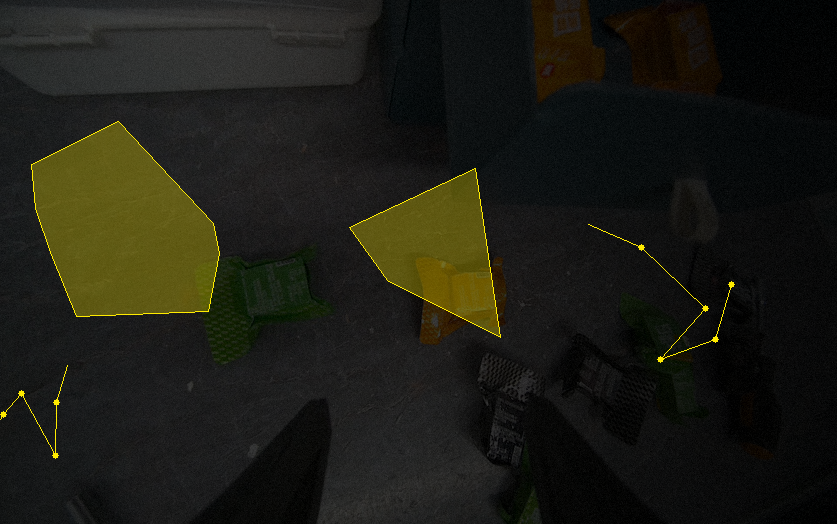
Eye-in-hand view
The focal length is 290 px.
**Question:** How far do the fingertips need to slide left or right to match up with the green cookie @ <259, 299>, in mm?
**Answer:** 116 mm to the left.

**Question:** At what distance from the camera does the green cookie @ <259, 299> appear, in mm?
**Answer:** Approximately 208 mm.

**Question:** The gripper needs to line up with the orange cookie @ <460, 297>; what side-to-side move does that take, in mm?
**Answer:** 32 mm to the right.

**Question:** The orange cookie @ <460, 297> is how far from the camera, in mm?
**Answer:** Approximately 246 mm.

